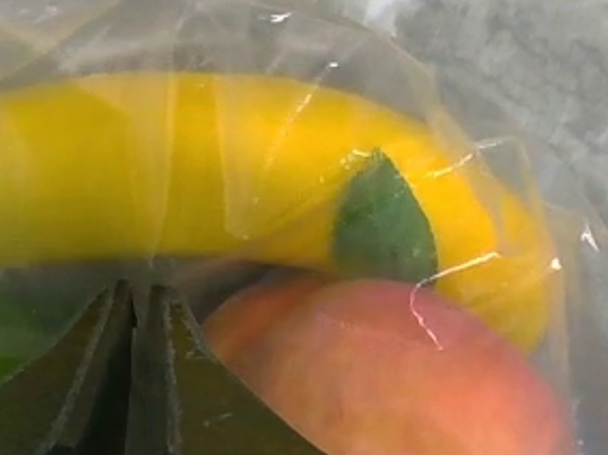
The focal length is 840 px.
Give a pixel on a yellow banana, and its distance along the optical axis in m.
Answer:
(134,166), 0.146 m

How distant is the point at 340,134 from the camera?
0.159 metres

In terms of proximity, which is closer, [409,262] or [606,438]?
[409,262]

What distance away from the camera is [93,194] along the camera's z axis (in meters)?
0.144

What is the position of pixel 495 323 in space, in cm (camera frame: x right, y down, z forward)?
(3.7, 1.9, 17.2)

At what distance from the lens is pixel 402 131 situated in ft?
0.541

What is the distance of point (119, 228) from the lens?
14.6 cm

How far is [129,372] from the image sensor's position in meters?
0.101

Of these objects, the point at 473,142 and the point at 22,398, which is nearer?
the point at 22,398

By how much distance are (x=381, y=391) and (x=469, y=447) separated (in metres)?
0.017

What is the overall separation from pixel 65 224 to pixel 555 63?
127 millimetres

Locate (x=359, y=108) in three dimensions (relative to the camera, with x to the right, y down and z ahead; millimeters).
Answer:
(10, -23, 162)

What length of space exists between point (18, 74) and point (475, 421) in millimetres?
101

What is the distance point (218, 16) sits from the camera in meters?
0.168

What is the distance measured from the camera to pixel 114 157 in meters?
0.144

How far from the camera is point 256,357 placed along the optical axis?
0.145 meters

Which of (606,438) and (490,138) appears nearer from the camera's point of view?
(490,138)
